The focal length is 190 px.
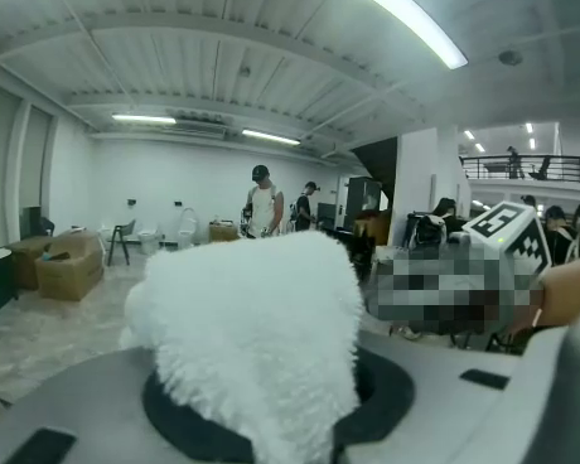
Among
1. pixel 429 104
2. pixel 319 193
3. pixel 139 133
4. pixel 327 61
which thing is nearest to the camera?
pixel 327 61

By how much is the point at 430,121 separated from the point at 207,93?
3.59 m

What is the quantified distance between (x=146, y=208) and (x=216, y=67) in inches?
130.38

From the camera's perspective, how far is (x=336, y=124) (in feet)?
11.56

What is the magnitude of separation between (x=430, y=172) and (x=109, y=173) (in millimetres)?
6450

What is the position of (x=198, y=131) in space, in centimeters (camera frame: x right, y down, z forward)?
(-196.2, -219.0, 356.9)

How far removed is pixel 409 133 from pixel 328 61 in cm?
215.4

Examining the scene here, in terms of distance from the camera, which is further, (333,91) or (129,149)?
(129,149)

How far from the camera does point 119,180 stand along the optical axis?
3.24 meters

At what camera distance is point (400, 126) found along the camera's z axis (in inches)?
114.70

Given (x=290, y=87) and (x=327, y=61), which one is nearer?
(x=327, y=61)

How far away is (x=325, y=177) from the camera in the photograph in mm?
5322

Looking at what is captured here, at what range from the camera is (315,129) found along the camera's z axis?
3.60 metres

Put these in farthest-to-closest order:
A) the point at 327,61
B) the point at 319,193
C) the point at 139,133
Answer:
the point at 319,193
the point at 139,133
the point at 327,61

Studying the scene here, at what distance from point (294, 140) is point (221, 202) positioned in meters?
2.22

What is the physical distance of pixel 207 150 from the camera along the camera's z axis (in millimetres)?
3981

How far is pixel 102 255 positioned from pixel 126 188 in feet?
7.08

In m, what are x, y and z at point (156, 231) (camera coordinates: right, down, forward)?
(-2.935, -0.001, 3.656)

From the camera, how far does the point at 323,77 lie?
6.781ft

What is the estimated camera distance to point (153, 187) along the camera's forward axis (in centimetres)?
359.7

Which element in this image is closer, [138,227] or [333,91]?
[333,91]

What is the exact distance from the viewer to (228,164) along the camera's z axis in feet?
13.88

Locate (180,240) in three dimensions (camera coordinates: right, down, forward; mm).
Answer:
(-2349, 188, 3739)
